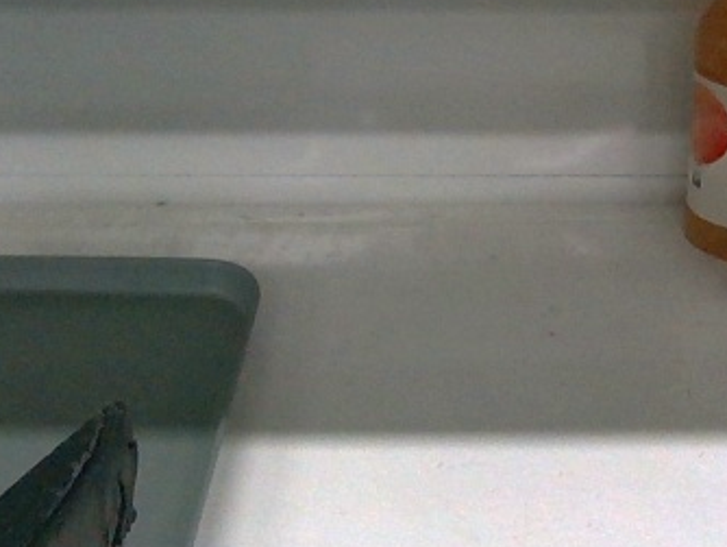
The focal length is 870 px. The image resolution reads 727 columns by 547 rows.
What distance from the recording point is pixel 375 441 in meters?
0.36

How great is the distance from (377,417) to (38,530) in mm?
297

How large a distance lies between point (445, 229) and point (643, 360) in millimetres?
146

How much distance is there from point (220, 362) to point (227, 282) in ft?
0.18

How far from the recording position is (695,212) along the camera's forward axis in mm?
464

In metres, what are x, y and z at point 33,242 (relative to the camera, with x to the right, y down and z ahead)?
(-0.186, -0.018, 0.502)

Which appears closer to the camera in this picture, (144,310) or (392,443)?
(392,443)

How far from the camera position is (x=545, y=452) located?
1.151 ft

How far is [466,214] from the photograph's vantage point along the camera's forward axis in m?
0.51

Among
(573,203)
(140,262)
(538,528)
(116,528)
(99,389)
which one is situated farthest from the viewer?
(573,203)

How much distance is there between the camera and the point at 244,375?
1.306ft

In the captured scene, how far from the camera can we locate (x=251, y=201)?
532mm

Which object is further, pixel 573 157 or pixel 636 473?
pixel 573 157

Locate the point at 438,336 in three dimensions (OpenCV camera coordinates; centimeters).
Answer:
(3.6, 3.0, 42.0)

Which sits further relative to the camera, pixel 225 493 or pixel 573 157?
pixel 573 157

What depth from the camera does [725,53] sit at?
408 mm

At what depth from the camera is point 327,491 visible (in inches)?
13.26

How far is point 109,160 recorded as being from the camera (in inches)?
20.60

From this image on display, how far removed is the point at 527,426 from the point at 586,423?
0.03 m

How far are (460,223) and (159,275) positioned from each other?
172 millimetres

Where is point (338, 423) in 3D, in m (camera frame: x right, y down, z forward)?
(-0.010, 0.062, 0.368)

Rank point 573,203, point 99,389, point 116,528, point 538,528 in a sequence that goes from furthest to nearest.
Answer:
point 573,203 → point 99,389 → point 538,528 → point 116,528

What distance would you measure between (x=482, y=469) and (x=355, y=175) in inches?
9.05
